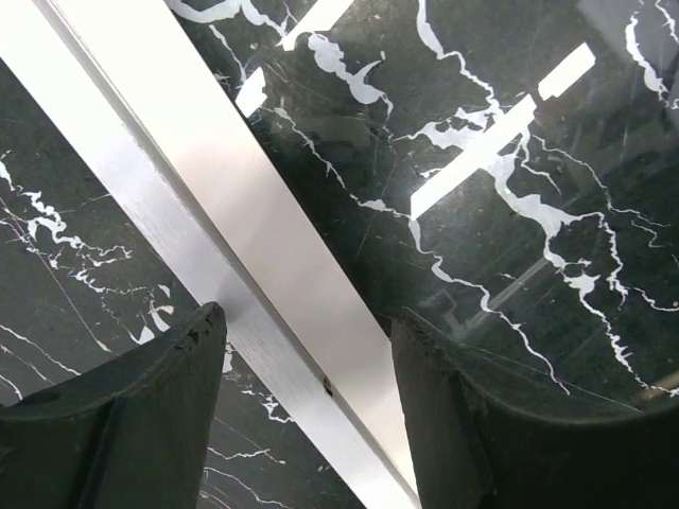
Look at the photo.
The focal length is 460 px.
3D distance between the spot at pixel 382,47 and the spot at pixel 224,454: 18.0 cm
3D distance between the spot at pixel 244,54 and the spot at pixel 375,259: 8.3 cm
3D distance between the spot at pixel 501,339 and the spot at pixel 485,120: 8.5 cm
camera range to the spot at pixel 501,339: 18.4 cm
the spot at pixel 375,259 camera distance: 17.1 cm
the spot at pixel 382,47 depth from viewpoint: 14.4 cm
front-most of the spot at pixel 244,54, the spot at pixel 183,446: the spot at pixel 183,446
